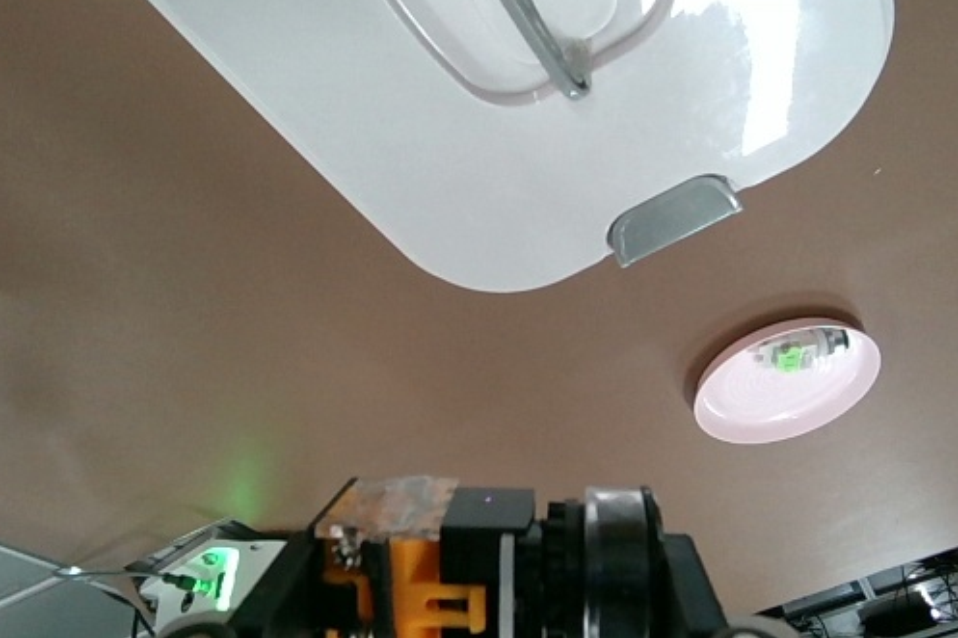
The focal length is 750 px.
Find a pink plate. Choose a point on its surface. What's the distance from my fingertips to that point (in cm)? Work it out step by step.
Where the fingertips would meet: at (491, 589), depth ≈ 16.4 cm
Pink plate: at (791, 376), depth ≈ 71.7 cm
Forward = object depth − fingertip depth = 71.7 − 16.4 = 55.3 cm
Right of the fingertips ≈ 25.4 cm
Down from the fingertips ≈ 0.5 cm
Distance = √(forward² + right² + down²) = √(55.3² + 25.4² + 0.5²) = 60.9 cm
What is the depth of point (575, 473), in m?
0.813
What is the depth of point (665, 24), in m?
0.283
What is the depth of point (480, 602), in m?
0.134
